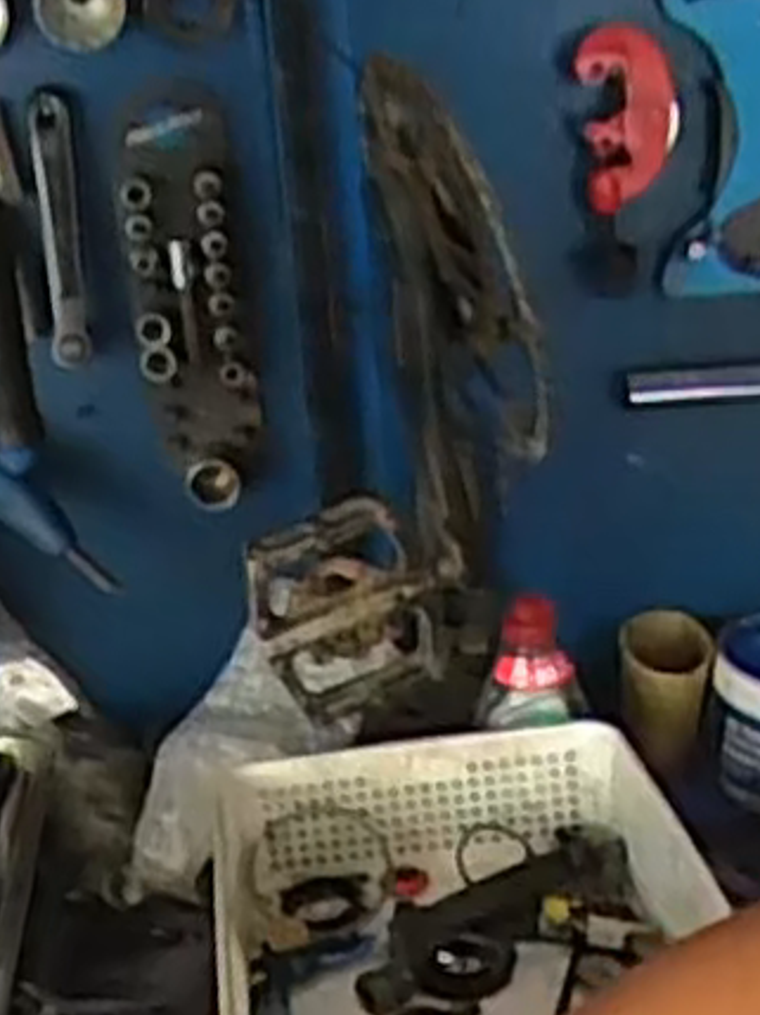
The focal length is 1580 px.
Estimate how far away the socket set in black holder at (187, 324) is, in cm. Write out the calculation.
Endpoints: (160, 91), (218, 513)
Actual size ~ 26.6 cm
Size in pixels = sqrt((218 - 160)**2 + (513 - 91)**2) = 426 px
Distance = focal length * actual size / size in pixels = 1580 * 26.6 / 426 = 98.7 cm
